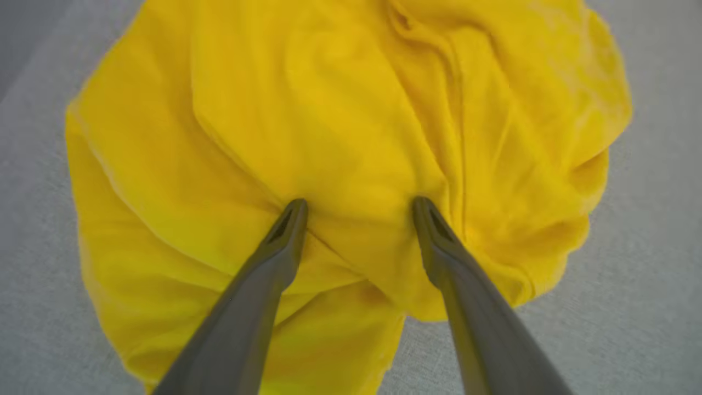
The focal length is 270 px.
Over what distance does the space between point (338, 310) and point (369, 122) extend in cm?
7.8

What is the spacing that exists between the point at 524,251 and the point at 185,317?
14.6cm

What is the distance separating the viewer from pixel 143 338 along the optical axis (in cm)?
10.2

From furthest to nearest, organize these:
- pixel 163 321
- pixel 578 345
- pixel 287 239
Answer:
pixel 578 345 > pixel 163 321 > pixel 287 239

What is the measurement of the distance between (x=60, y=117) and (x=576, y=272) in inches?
10.39

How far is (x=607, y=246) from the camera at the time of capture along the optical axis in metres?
0.13

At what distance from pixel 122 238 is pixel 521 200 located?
164 millimetres

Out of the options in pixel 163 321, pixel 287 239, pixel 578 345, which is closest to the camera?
pixel 287 239

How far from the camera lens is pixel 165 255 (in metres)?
0.10

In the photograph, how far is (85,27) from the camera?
13.0cm

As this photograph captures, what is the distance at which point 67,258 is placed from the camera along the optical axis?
111 mm

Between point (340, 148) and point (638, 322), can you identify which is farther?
point (638, 322)

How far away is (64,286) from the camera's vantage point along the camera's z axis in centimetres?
10.9

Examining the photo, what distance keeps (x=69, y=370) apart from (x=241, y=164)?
121 mm

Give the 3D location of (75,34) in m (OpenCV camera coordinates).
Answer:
(-0.143, -0.079, 0.129)

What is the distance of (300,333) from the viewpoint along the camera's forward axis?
0.361 feet

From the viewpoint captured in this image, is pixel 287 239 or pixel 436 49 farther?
pixel 436 49

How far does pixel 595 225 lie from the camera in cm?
13.3

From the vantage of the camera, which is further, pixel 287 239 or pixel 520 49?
pixel 520 49

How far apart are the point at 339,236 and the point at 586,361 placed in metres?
0.14

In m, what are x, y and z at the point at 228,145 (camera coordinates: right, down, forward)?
(-0.047, -0.016, 0.102)

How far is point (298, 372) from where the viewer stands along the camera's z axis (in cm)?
10.9

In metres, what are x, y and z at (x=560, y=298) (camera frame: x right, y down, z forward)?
(0.103, 0.054, 0.127)
